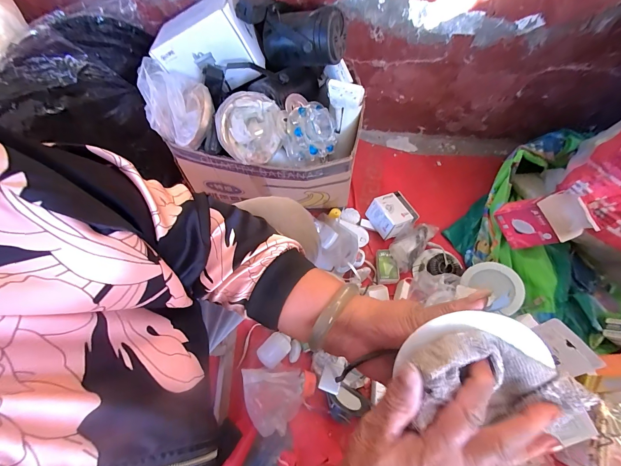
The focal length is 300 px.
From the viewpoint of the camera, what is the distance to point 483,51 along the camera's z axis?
0.700 meters

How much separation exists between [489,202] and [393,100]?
393 mm

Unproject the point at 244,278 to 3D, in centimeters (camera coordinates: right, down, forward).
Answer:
(-6.4, 4.4, 28.6)

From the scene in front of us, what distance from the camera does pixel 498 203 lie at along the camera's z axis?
2.479 ft

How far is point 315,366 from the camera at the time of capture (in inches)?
28.41

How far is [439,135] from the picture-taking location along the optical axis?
38.26 inches

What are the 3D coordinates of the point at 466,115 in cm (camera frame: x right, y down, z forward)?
(46.4, -35.0, 88.3)

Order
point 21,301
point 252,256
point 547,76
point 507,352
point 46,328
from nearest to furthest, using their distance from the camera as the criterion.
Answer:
point 21,301 → point 46,328 → point 507,352 → point 252,256 → point 547,76

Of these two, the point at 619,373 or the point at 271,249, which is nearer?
the point at 271,249

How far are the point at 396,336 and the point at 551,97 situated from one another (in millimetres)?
933

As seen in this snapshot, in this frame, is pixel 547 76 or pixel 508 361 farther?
pixel 547 76

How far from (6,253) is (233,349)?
663 mm

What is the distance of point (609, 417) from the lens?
65.1cm

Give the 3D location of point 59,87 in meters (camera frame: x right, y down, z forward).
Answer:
(-0.552, -0.321, 0.653)

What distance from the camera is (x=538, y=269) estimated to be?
0.705 meters

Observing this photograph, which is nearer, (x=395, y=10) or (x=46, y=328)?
(x=46, y=328)

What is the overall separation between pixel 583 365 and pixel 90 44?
119.6 cm

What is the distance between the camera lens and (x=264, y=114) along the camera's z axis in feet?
1.990

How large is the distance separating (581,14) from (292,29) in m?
0.596

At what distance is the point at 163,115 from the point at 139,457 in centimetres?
60.2

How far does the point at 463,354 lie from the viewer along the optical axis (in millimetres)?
199

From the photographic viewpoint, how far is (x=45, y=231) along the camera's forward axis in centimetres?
14.8

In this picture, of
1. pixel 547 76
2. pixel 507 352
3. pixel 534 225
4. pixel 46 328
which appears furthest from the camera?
pixel 547 76
